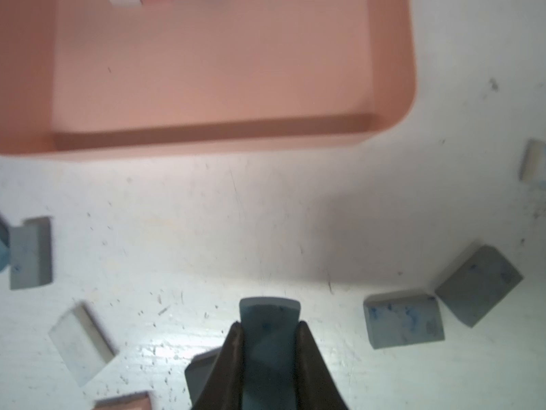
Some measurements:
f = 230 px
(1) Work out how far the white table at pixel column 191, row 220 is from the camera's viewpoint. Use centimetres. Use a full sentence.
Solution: The white table at pixel column 191, row 220 is at a depth of 17.1 cm.
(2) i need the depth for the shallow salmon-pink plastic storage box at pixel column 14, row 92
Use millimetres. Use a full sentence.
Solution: The depth of the shallow salmon-pink plastic storage box at pixel column 14, row 92 is 159 mm.
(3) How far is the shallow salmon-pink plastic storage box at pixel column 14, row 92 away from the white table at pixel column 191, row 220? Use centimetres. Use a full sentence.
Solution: The segment joining the shallow salmon-pink plastic storage box at pixel column 14, row 92 and the white table at pixel column 191, row 220 has a length of 15.0 cm.
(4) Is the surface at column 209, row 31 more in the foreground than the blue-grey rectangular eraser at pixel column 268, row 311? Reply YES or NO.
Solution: NO
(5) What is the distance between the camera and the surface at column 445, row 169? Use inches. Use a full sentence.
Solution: The distance between the lens and the surface at column 445, row 169 is 6.4 in.
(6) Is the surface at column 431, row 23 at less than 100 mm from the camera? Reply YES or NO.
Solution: NO
